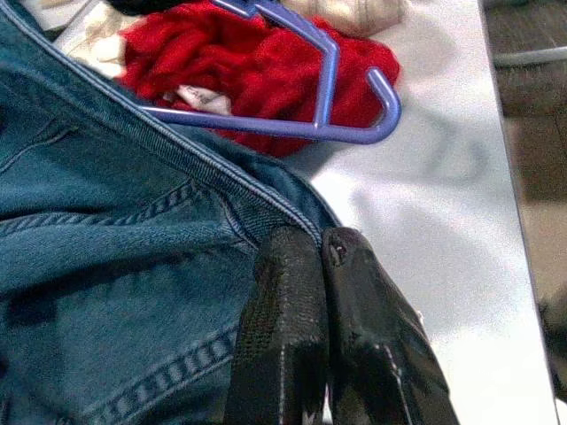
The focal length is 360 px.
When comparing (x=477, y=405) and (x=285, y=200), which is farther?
(x=477, y=405)

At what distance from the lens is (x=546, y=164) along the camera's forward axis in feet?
2.939

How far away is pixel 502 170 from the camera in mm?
214

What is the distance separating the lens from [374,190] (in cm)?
23.3

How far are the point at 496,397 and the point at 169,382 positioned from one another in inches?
5.41

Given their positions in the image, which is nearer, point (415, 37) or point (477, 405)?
point (477, 405)

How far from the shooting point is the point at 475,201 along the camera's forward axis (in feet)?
0.685

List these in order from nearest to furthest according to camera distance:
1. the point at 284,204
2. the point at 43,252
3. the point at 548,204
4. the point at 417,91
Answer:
the point at 284,204 < the point at 43,252 < the point at 417,91 < the point at 548,204

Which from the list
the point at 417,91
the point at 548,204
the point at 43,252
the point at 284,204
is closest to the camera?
the point at 284,204

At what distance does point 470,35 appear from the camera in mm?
279

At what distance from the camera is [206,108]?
296 mm

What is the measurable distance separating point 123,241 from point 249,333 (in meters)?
0.088

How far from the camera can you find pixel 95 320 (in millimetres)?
148

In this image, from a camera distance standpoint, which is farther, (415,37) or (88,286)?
(415,37)

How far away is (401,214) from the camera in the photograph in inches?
8.58

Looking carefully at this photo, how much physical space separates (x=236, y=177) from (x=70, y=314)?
0.107 meters

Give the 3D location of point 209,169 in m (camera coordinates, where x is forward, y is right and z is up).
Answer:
(0.104, -0.022, 0.013)

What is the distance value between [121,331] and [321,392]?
110mm

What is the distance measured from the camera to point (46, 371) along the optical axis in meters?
0.152

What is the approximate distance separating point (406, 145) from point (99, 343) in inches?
8.31

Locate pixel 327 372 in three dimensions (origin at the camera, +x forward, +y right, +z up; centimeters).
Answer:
(6.3, 0.7, -2.8)

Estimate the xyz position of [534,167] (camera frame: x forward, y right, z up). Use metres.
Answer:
(0.906, 0.635, 0.119)

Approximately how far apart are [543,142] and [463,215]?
93.0cm
